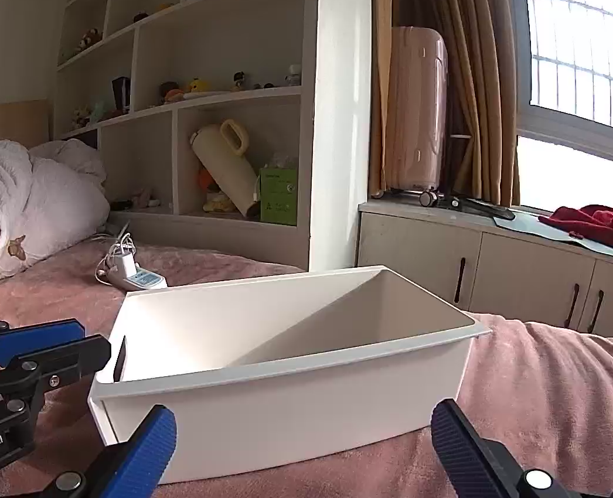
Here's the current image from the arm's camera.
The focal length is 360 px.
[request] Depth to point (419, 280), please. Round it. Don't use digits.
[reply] one hundred one centimetres
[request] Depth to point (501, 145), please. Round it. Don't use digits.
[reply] one hundred fifteen centimetres
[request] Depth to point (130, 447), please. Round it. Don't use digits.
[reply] eight centimetres
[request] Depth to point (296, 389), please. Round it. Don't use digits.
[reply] twenty-two centimetres
